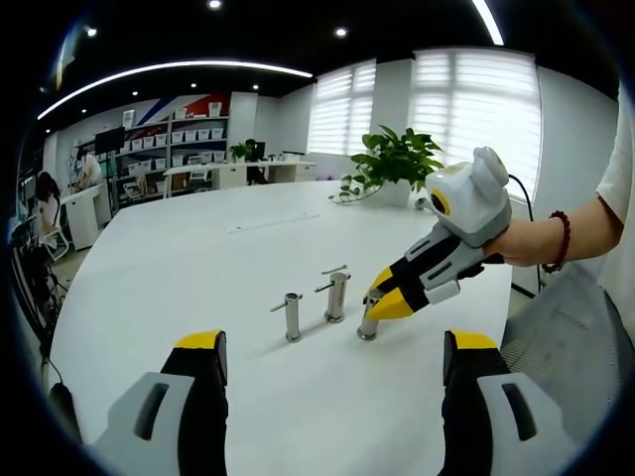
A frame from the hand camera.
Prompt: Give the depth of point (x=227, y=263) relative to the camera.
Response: 13.9 inches, roughly.

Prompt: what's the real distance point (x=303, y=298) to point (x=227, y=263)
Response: Close to 6.6 inches.

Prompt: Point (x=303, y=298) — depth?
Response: Close to 11.5 inches.

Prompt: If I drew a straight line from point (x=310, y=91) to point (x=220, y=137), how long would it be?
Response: I'd say 96.2 inches.

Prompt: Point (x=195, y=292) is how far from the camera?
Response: About 10.5 inches.

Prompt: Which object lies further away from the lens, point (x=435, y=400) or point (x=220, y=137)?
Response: Point (x=220, y=137) is the more distant one.

